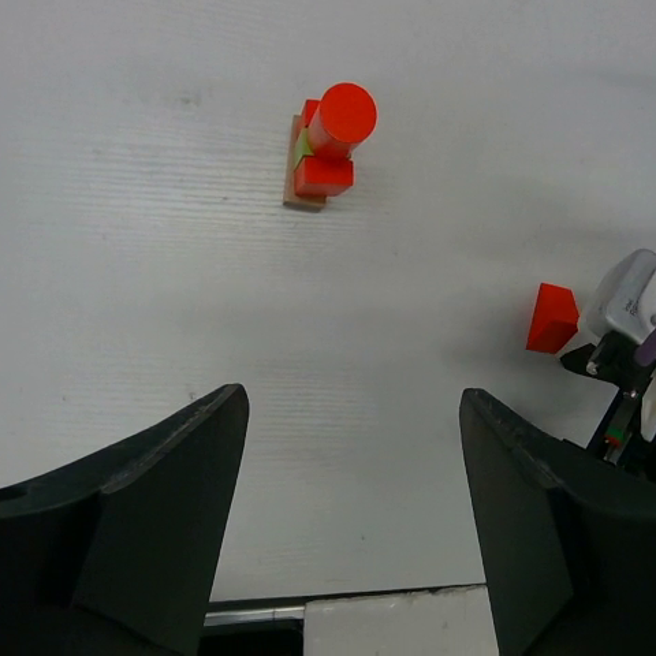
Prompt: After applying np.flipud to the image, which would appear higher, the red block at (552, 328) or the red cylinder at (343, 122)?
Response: The red block

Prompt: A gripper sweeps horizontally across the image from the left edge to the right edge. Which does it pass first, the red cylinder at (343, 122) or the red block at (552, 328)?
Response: The red cylinder

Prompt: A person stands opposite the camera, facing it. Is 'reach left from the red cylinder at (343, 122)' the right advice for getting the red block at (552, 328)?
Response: Yes

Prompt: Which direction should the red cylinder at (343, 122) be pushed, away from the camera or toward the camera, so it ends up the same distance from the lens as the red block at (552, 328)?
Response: Away from the camera

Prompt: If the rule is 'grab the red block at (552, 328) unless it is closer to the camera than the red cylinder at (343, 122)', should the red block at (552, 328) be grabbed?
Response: Yes

